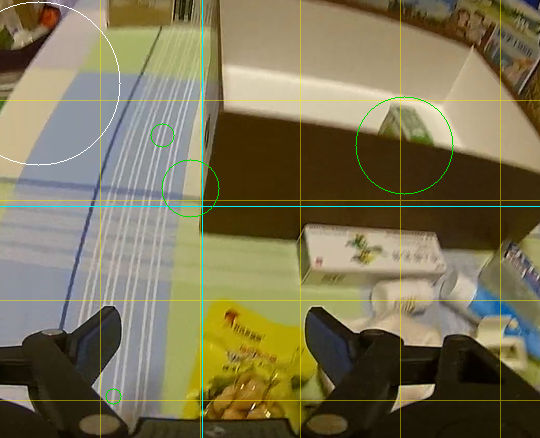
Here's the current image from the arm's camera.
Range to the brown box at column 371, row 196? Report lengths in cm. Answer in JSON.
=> {"result_cm": 27.9}
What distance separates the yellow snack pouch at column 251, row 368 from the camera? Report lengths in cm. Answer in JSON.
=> {"result_cm": 24.0}
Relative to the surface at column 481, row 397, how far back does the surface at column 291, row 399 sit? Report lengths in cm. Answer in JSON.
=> {"result_cm": 16.5}
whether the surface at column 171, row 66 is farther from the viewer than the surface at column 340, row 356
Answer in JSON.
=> {"result": true}
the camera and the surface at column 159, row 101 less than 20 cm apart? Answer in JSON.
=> {"result": false}
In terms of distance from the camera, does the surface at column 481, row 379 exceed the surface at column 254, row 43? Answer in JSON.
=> {"result": false}
